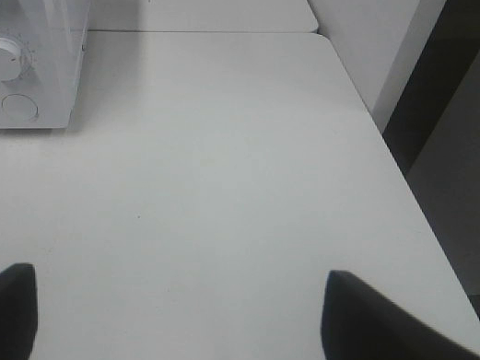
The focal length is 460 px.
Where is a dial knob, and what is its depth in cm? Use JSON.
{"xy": [4, 62], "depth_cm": 43.2}
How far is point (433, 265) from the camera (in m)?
0.425
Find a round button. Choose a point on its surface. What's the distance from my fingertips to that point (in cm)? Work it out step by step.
Where the fingertips would meet: at (186, 298), depth ≈ 12.0 cm
Round button: at (20, 108), depth ≈ 48.8 cm
Ahead = object depth - fingertip depth = 48.8 - 12.0 = 36.8 cm
Right of the fingertips ≈ -17.4 cm
Down from the fingertips ≈ -10.6 cm
Distance = sqrt(ahead^2 + right^2 + down^2) = sqrt(36.8^2 + (-17.4)^2 + (-10.6)^2) = 42.1 cm
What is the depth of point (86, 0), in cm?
66.7
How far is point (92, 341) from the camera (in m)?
0.363
